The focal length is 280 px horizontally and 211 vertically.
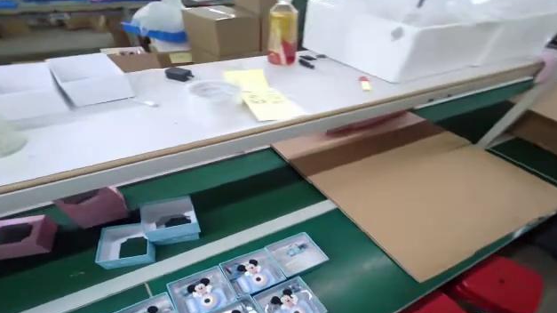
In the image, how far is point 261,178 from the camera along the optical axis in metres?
1.046

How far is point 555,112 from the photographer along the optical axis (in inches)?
47.05

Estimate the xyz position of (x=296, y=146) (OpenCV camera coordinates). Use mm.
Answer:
(74, -49, 1188)

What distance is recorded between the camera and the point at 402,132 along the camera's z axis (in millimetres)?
1319

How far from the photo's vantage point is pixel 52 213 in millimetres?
759

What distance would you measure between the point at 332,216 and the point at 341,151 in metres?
0.467

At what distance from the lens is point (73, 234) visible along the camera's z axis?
84.0cm

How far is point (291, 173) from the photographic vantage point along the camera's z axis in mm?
1082

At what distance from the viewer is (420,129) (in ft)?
4.397

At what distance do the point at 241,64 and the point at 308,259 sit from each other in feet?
2.283

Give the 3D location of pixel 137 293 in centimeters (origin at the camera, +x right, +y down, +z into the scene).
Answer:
(-36.1, 45.8, 63.4)

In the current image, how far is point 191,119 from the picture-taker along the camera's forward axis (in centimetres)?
52.5

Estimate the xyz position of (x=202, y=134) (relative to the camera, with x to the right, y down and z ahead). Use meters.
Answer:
(-0.132, -0.047, 0.499)

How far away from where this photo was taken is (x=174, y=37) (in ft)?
8.979

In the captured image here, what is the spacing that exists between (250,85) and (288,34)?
0.226 meters

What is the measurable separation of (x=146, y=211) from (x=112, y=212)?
165 mm
